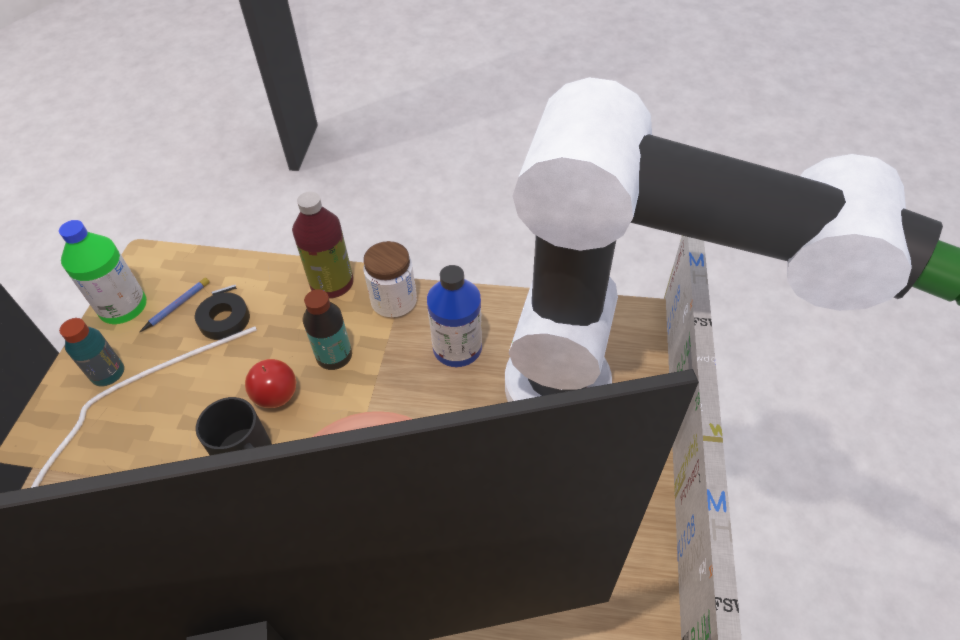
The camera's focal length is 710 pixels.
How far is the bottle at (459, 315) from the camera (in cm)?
89.1
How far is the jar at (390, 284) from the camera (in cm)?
100.3
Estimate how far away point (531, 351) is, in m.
0.80
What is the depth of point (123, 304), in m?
1.00
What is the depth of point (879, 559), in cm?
166.1
